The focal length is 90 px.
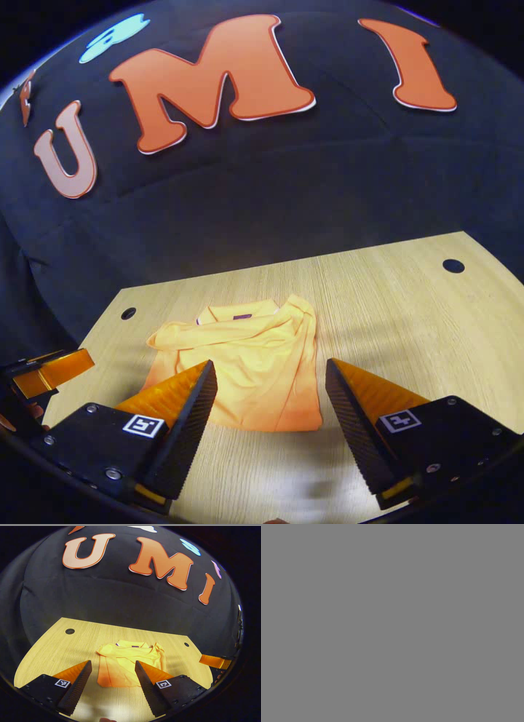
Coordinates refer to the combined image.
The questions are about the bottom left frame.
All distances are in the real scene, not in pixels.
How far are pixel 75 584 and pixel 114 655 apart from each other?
47.4 cm

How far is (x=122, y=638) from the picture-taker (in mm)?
481

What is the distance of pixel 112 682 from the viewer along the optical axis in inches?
9.14

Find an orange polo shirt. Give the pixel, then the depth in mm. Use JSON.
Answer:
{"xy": [127, 662], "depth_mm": 329}

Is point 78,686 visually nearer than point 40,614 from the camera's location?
Yes

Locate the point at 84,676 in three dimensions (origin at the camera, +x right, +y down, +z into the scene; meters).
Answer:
(-0.059, 0.082, 0.086)

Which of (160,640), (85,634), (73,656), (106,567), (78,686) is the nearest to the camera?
(78,686)

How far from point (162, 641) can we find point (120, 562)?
0.572 meters

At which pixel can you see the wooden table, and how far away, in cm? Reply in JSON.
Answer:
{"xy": [53, 654], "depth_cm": 24.3}

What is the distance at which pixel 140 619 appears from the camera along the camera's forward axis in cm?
55.5

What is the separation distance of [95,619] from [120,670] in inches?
15.56

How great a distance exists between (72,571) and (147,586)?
1.384 ft

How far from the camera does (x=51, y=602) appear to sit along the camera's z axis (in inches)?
14.65

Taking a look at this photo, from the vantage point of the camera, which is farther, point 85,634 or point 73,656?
point 85,634

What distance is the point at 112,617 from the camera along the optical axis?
53.1 cm

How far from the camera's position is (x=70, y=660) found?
0.257 meters

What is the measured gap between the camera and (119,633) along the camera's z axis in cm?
51.2

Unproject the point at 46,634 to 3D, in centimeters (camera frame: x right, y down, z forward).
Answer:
(-45.5, 6.5, 31.1)

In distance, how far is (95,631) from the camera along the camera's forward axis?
474mm
